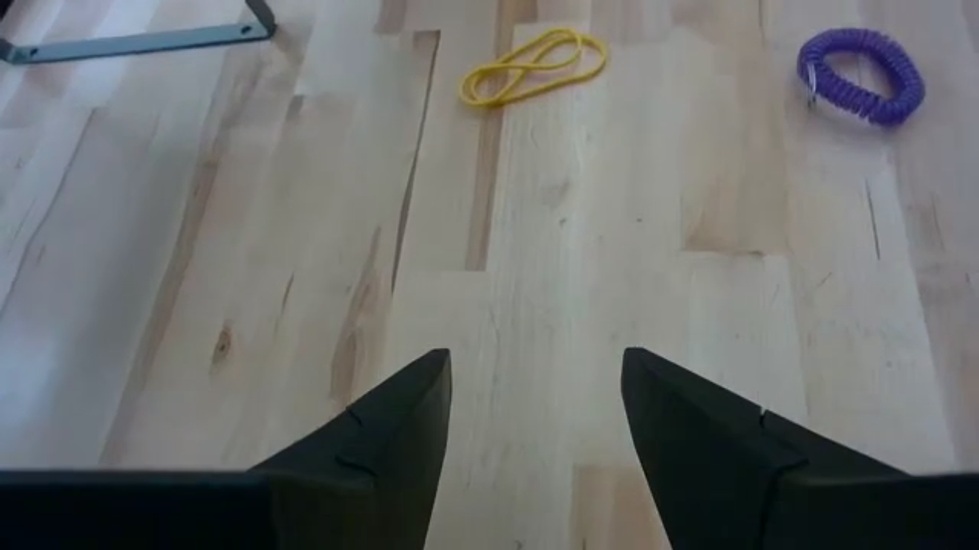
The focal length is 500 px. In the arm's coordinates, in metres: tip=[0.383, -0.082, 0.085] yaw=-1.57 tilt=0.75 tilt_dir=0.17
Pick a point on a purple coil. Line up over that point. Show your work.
Purple coil: at (884, 112)
Where the gripper would land: (559, 417)
Offset right in the picture ≈ 0.148 m
Offset up in the picture ≈ 0.123 m
Picture right, in the arm's axes = (cos(yaw), sin(yaw)) = (cos(-1.57), sin(-1.57)) = (0.001, -1.000)
Picture up, in the arm's axes = (-sin(yaw), cos(yaw)) = (1.000, 0.001)
Move = offset right × picture right + offset up × picture up = 0.148 × (0.001, -1.000) + 0.123 × (1.000, 0.001) = (0.123, -0.148) m
Target = tip + move = (0.383, -0.082) + (0.123, -0.148) = (0.506, -0.230) m
Length of the move = √(0.123² + (-0.148)²) = 0.192 m
Lined up before the move (within 0.02 m)? 0.192 ≥ 0.02, so no
